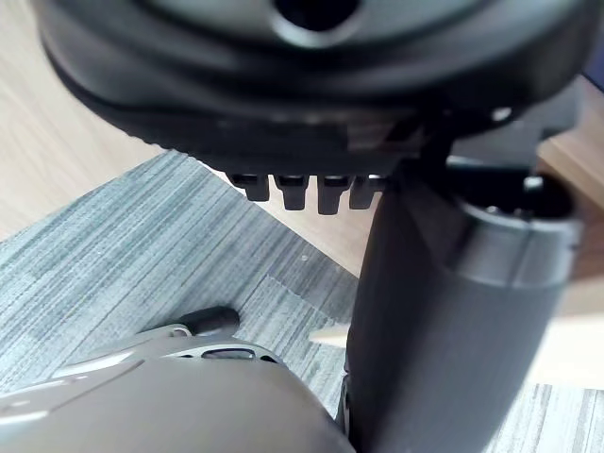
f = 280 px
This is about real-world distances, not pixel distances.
The distance of point (226,266) from point (314,282) is about 18.9 cm.
The range from the camera to point (226,266) is 57.7 cm.
Along the camera's viewing axis, point (331,389) is 56.4 cm out.
Between point (261,323) and point (331,389), the distance is 19.3 cm.
Looking at point (226,426) and point (314,282), the camera sits closer to point (226,426).
The Euclidean distance from point (127,221) to point (226,426) measures 59.9 cm.
From where the picture was taken, point (261,323) is about 56.4 cm away.
